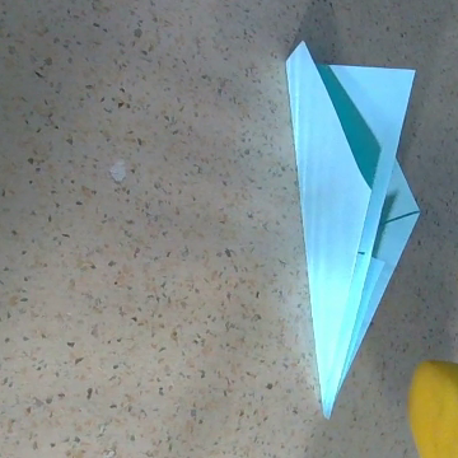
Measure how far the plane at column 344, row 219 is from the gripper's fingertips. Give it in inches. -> 7.6 in
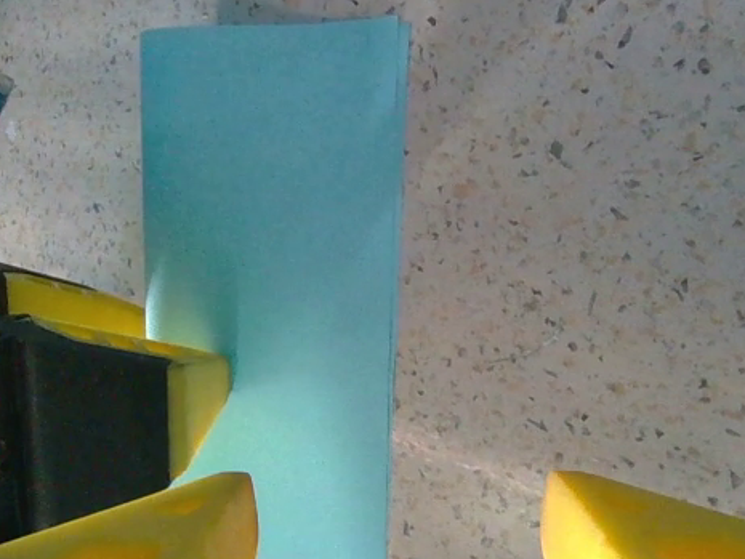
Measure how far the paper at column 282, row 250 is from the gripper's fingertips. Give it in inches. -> 4.5 in
